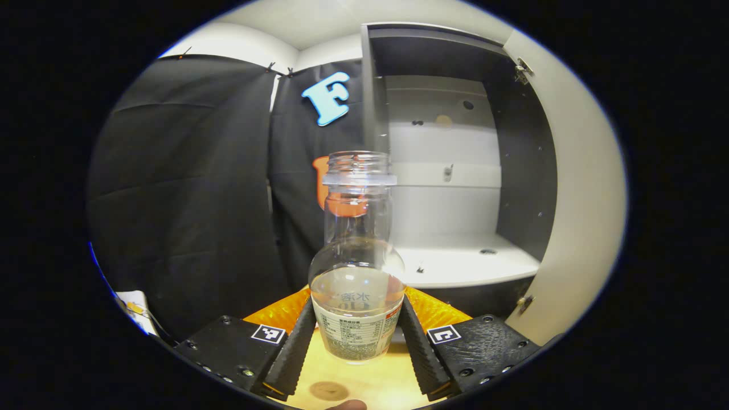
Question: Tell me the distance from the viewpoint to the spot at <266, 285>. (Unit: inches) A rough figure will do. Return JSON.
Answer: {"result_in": 31}

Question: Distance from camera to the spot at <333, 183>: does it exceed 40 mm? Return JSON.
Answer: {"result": true}

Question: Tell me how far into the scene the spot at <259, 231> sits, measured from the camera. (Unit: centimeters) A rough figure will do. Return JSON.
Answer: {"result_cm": 77}

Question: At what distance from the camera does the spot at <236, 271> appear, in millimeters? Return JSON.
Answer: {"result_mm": 656}

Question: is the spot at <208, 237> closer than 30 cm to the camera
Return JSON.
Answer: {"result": false}

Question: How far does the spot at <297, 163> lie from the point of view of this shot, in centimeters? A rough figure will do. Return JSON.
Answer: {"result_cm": 80}

